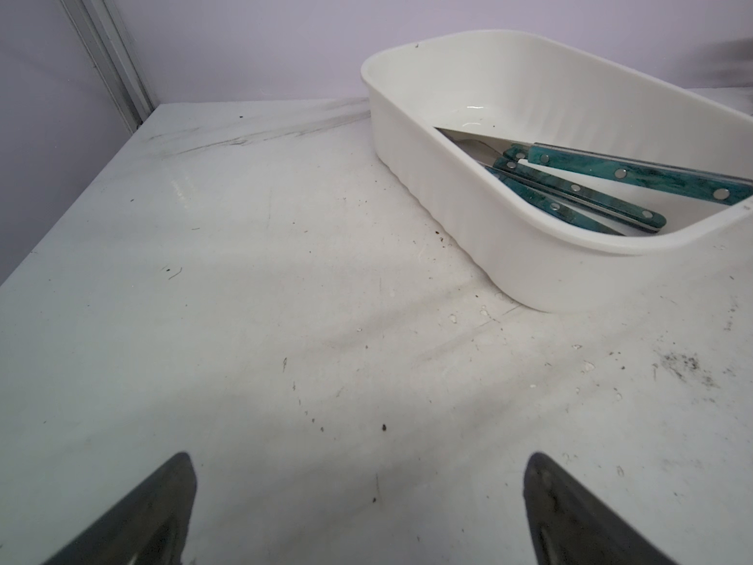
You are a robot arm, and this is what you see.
the white bin at (505, 83) L/R of the fingertips: right
L/R offset from the gripper to the thin teal-handled knife at (702, 185) (cm; count right as positive): 18.8
camera depth of the white bin at (505, 83) (cm): 30.4
the thin teal-handled knife at (702, 185) offset from the gripper tips along pointing direction (cm): 11.9
